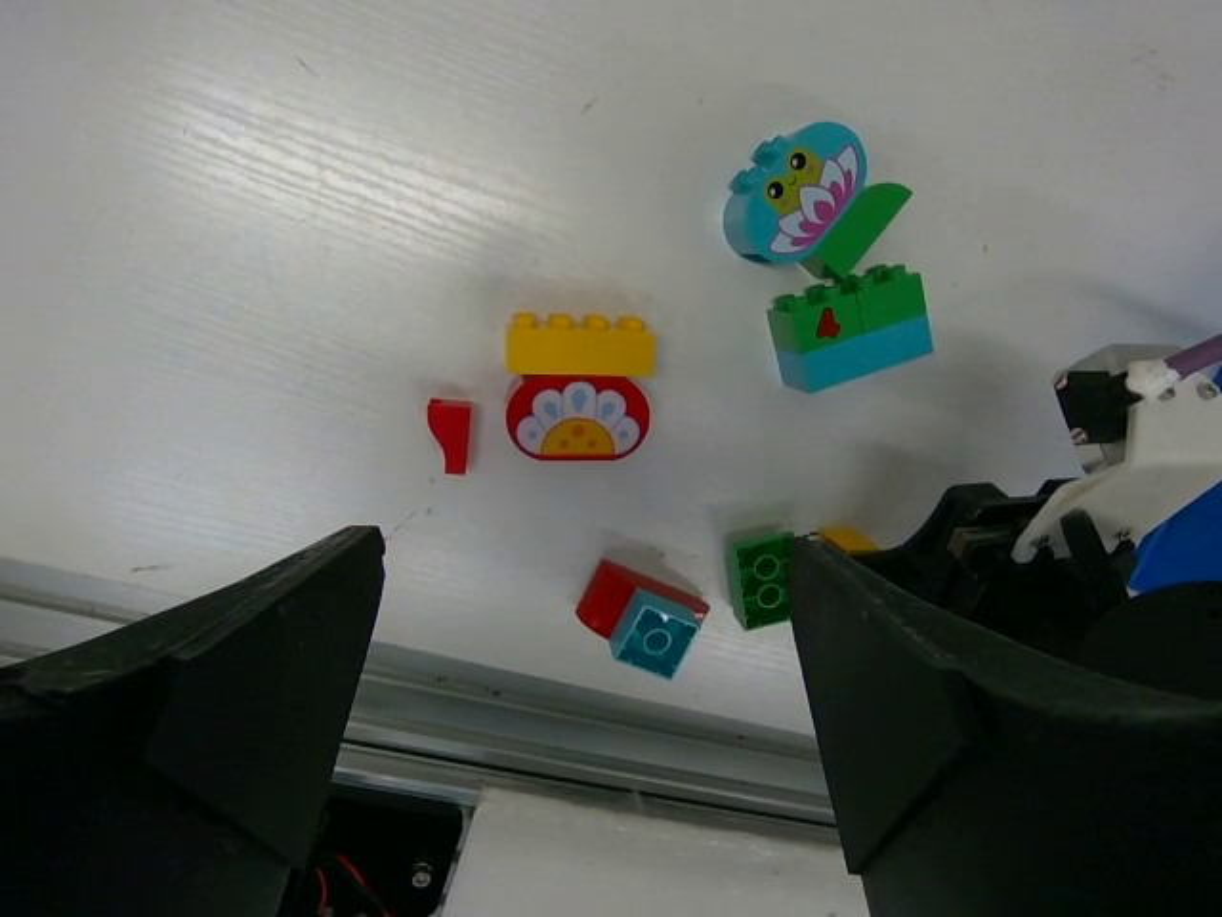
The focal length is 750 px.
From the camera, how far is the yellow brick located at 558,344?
About 32.0 centimeters.
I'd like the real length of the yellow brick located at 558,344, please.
About 6.3 centimeters.
